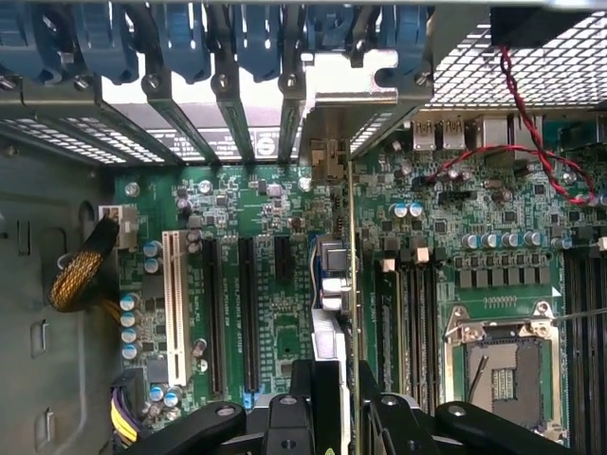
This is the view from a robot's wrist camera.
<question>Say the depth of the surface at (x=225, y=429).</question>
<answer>9.3 centimeters</answer>
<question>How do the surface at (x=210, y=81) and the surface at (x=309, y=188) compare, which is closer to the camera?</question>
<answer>The surface at (x=210, y=81)</answer>
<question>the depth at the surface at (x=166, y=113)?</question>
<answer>12.4 centimeters</answer>
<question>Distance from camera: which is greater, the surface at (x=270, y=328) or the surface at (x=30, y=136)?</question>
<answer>The surface at (x=270, y=328)</answer>
